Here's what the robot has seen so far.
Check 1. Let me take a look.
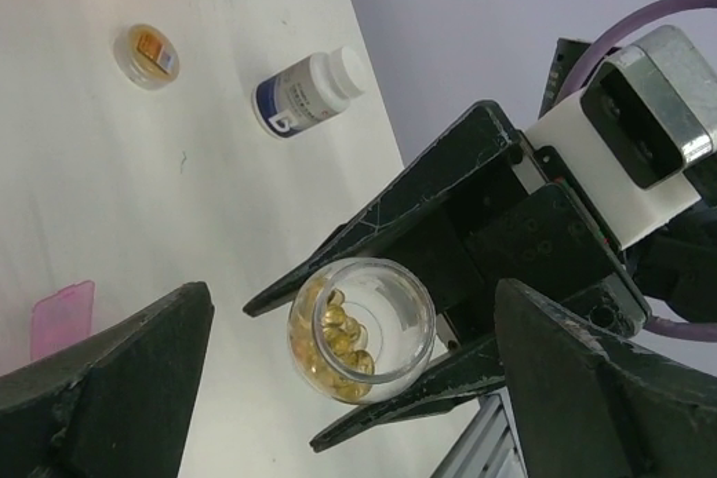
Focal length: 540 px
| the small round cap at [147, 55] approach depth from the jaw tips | 213 mm |
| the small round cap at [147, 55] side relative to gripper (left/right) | left |
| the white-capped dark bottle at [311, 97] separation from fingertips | 289 mm |
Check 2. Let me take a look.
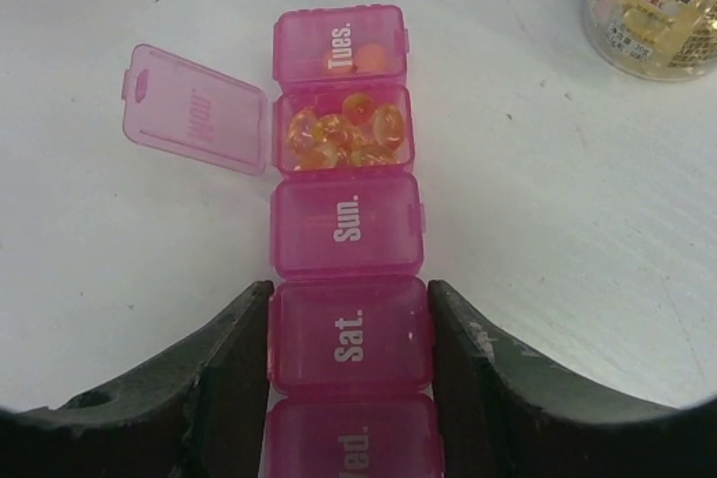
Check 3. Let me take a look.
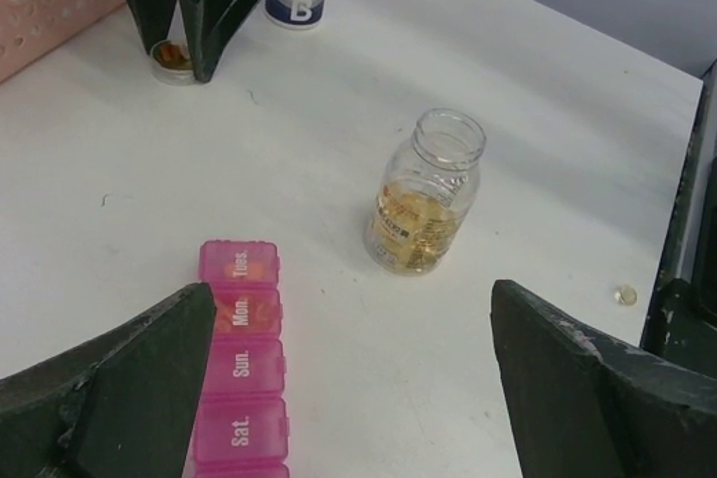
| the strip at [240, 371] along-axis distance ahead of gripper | 21 mm |
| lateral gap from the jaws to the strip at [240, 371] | left: 50 mm |
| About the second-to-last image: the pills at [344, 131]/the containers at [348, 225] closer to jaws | the containers |
